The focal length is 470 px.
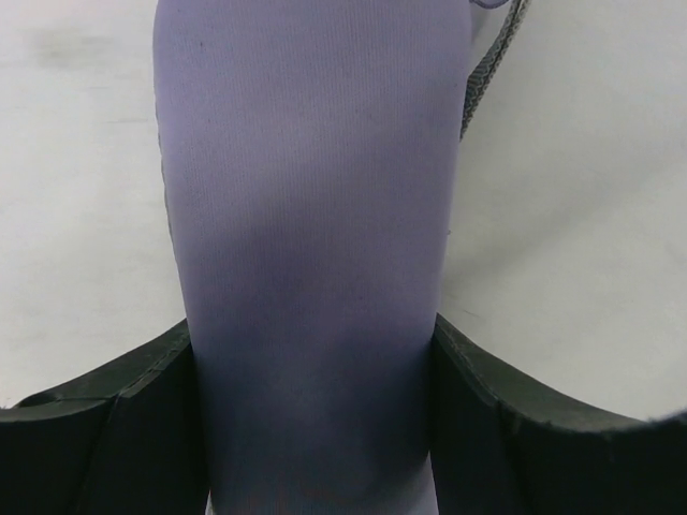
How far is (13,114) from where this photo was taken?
13.9cm

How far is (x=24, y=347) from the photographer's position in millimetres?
169

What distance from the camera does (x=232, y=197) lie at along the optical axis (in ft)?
0.288

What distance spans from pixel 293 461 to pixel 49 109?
0.406ft

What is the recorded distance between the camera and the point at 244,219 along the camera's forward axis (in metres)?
0.089

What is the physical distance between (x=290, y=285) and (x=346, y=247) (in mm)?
14

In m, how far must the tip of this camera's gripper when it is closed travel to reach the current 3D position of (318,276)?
0.058

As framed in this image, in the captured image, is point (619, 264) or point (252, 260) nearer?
point (252, 260)

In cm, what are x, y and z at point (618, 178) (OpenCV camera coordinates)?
(8.4, -2.4, 14.1)

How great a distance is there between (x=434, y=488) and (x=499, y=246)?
0.248ft

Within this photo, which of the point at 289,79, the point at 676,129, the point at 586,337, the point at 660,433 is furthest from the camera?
the point at 586,337

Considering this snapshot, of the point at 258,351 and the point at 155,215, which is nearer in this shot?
the point at 258,351

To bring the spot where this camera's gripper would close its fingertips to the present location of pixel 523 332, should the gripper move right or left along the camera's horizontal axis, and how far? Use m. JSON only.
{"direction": "right", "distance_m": 0.068}

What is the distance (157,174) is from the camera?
0.474 feet

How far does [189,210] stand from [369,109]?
1.56 inches

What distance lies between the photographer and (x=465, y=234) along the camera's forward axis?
0.488 ft

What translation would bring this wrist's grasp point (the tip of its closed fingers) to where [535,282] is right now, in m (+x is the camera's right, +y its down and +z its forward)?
(0.069, -0.010, 0.005)

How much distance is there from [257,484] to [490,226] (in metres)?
0.100

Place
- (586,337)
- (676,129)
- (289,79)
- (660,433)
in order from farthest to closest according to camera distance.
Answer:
(586,337)
(676,129)
(289,79)
(660,433)

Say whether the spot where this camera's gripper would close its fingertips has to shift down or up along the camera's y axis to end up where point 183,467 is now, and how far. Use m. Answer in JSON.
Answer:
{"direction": "down", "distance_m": 0.026}

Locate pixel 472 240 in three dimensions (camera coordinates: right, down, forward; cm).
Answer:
(4.2, -0.5, 15.0)

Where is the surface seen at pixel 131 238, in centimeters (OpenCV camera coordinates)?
(-7.0, -0.6, 15.2)

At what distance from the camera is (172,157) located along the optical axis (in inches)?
3.49

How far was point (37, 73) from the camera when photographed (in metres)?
0.135

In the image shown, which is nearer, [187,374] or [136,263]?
[187,374]

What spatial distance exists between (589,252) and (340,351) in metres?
0.098

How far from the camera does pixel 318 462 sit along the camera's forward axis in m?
0.106
